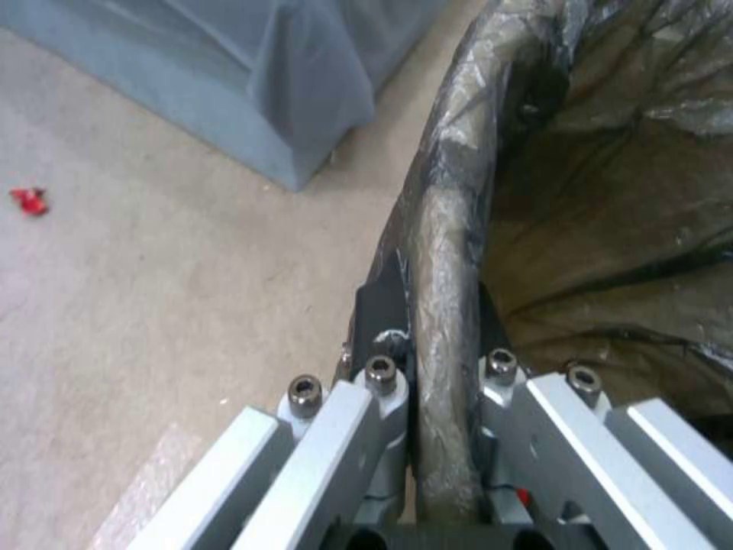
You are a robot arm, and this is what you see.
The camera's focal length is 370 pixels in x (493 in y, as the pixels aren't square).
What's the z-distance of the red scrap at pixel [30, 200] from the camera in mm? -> Maybe 637 mm.
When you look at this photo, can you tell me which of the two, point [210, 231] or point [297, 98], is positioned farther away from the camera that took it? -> Point [210, 231] is the more distant one.
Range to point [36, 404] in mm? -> About 481 mm.
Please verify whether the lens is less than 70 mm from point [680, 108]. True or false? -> false
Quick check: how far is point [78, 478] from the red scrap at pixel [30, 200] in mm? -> Just about 414 mm.
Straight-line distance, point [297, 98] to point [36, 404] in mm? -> That's roughly 448 mm.
